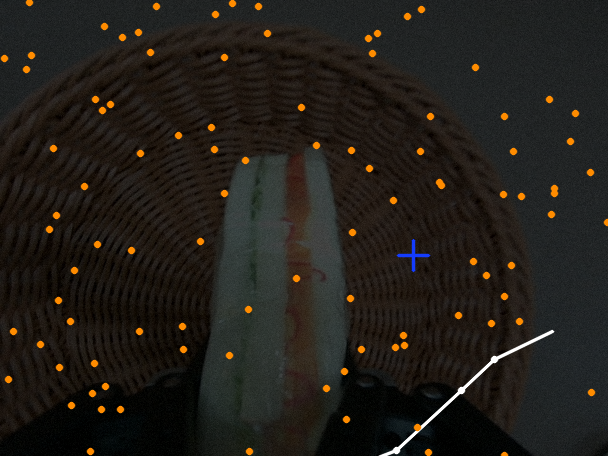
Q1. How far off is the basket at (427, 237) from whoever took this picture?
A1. 0.225 meters

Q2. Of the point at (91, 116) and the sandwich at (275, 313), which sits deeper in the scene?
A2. the point at (91, 116)

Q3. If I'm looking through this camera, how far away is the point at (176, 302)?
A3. 0.214 meters

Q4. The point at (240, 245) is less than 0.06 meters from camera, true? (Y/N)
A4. N

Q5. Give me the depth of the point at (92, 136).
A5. 0.187 meters

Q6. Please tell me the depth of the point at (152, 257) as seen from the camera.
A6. 0.213 meters

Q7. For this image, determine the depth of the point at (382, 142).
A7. 0.211 meters

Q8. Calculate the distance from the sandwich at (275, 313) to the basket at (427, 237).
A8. 0.133 meters

